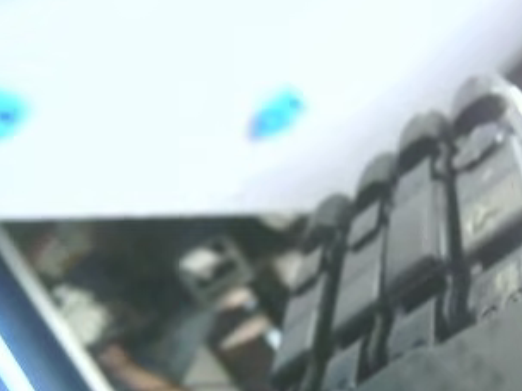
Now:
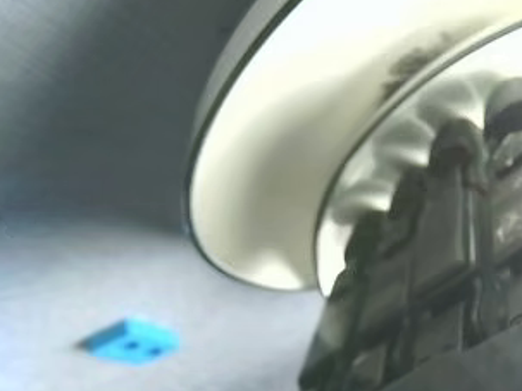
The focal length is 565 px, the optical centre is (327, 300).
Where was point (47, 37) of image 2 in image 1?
out of view
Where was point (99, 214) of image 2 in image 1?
out of view
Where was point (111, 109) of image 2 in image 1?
out of view
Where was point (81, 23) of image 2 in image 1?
out of view
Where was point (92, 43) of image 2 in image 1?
out of view
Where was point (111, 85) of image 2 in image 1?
out of view
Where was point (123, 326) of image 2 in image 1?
out of view
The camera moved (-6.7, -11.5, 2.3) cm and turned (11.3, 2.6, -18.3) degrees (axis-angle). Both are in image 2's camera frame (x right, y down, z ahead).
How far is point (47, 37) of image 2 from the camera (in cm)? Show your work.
Match in image 1: out of view, so can't triangulate
Depth ~ 11.6 cm
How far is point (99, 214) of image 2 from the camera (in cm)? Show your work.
Match in image 1: out of view, so can't triangulate
Depth ~ 17.9 cm
